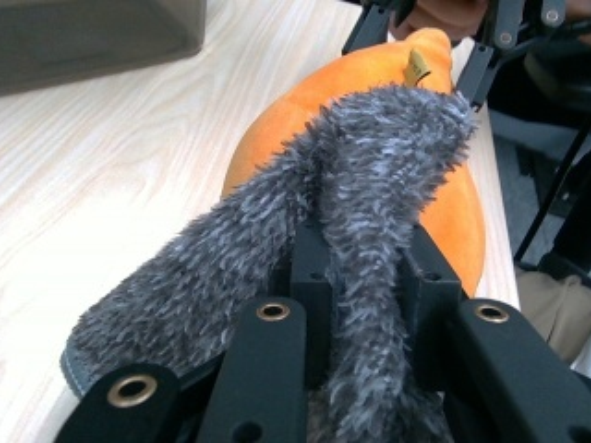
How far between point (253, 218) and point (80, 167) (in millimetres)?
192

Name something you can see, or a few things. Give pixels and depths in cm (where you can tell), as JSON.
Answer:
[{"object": "orange plush toy", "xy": [373, 83]}, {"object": "grey furry cloth", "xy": [346, 242], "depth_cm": 8.6}]

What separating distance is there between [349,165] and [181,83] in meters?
0.255

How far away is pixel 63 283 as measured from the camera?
0.197 metres

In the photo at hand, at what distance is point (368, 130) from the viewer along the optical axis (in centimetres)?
9.8

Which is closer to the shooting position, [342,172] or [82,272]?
[342,172]

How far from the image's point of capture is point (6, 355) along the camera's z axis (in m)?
0.173

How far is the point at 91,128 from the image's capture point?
268mm

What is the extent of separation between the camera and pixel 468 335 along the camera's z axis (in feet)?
0.214

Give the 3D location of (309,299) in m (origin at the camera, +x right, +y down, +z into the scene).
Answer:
(0.003, 0.015, 0.078)

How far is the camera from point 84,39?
0.275 metres

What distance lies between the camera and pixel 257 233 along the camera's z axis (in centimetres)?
9.6

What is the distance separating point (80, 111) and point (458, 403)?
0.952 feet

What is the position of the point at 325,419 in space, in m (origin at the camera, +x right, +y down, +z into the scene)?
(0.006, 0.036, 0.072)

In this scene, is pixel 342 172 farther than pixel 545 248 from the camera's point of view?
No

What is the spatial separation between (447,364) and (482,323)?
1.2 cm

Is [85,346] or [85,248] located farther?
[85,248]

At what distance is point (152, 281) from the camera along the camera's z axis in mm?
97
